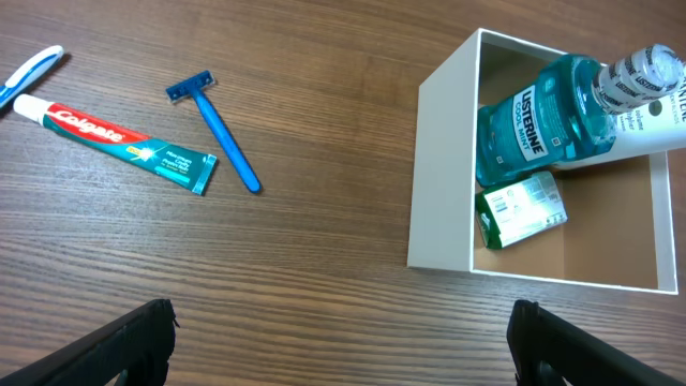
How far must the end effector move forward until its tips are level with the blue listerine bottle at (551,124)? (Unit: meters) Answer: 0.176 m
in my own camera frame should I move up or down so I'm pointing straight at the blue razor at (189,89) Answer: Up
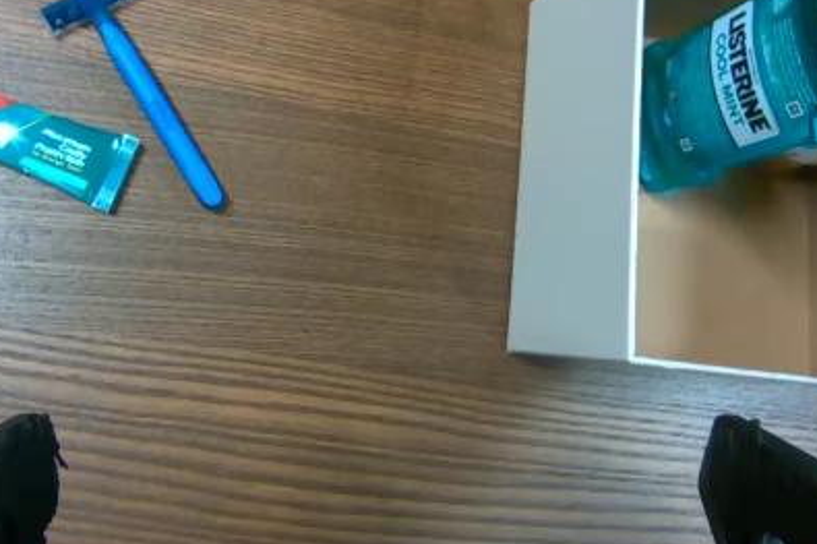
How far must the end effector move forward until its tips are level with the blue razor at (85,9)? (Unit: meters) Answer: 0.232 m
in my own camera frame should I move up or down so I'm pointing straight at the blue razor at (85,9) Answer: Up
